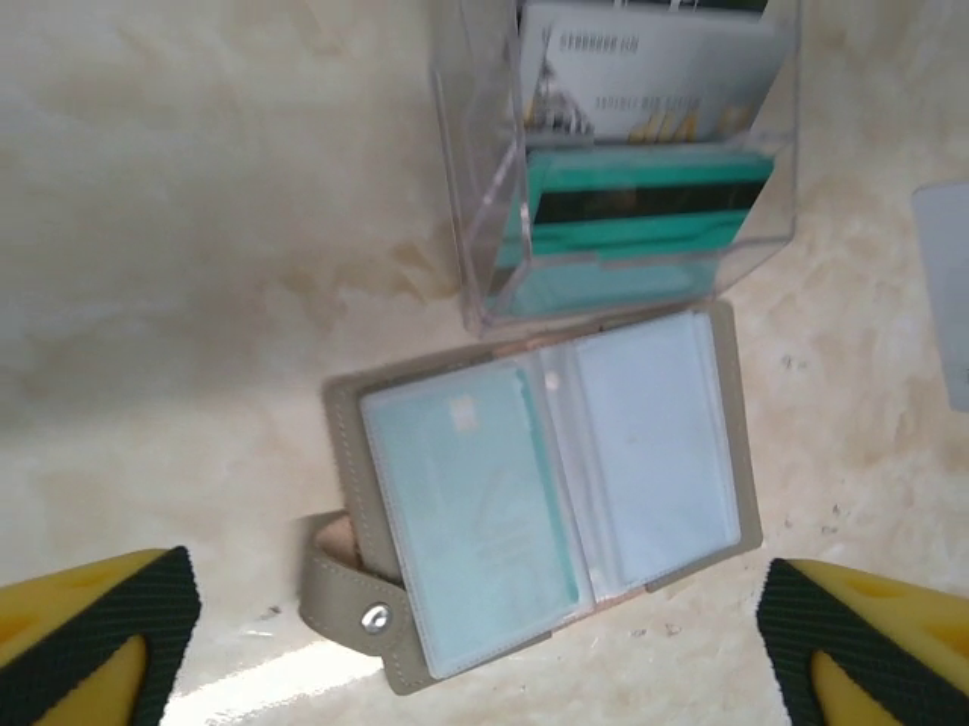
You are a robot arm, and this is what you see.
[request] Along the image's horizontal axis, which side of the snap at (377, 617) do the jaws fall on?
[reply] right
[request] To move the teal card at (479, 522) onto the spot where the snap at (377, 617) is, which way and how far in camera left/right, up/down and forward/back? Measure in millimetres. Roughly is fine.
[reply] left: 31, down: 26, back: 15
